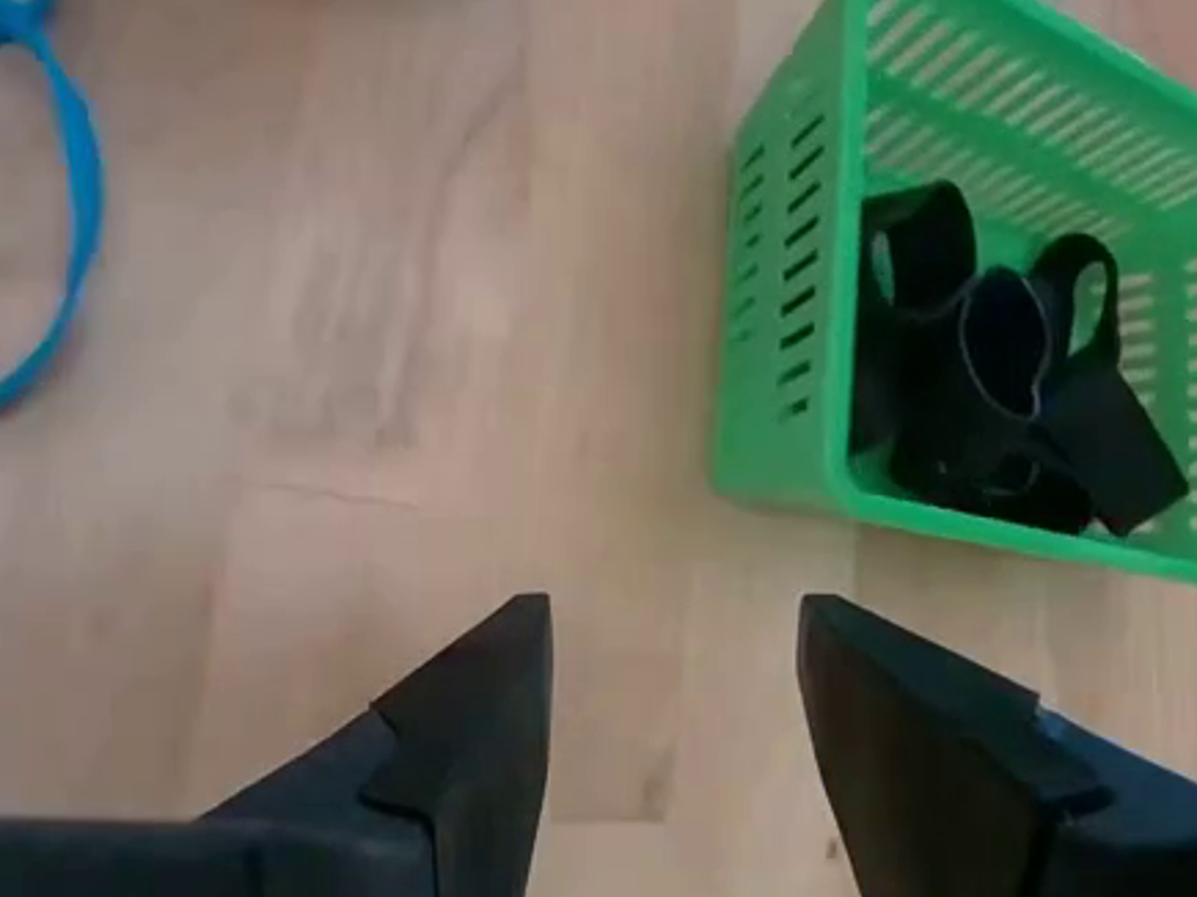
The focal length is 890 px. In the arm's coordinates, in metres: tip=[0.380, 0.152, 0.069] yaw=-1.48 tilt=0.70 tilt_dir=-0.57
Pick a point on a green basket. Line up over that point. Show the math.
Green basket: at (945, 83)
Spot straight below the gripper: (493, 651)
Error right in the image ≈ 0.090 m
Error up in the image ≈ 0.124 m
Image right, in the arm's axes = (cos(yaw), sin(yaw)) = (cos(-1.48), sin(-1.48)) = (0.091, -0.996)
Image up, in the arm's axes = (-sin(yaw), cos(yaw)) = (0.996, 0.091)
Move = error right × image right + error up × image up = 0.090 × (0.091, -0.996) + 0.124 × (0.996, 0.091) = (0.132, -0.078) m
Goal = tip + move = (0.380, 0.152) + (0.132, -0.078) = (0.512, 0.074) m
Length of the move = √(0.132² + (-0.078)²) = 0.153 m
Lined up before the move (within 0.02 m)? 0.153 ≥ 0.02, so no
